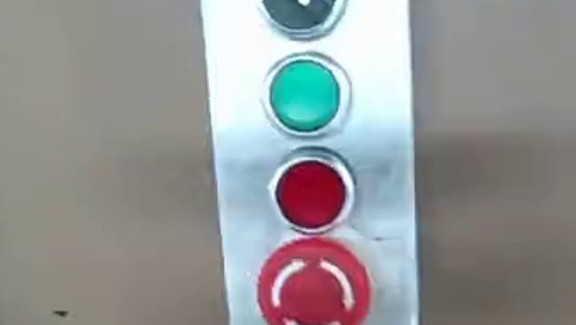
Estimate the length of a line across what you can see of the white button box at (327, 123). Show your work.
Physical span ≈ 7.0 cm
Endpoints: (211, 130), (411, 118)
Span in pixels = √((411 - 211)² + (130 - 118)²) = 200 px
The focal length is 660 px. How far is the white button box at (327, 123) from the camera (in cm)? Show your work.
Distance = focal length · physical span / span in pixels = 660 · 7.0 / 200 = 23.1 cm
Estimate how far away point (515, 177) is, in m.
0.296
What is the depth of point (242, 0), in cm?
22.0
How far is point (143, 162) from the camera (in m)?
0.306
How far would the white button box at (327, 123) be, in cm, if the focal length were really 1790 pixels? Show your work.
Distance = focal length · physical span / span in pixels = 1790 · 7.0 / 200 = 62.6 cm
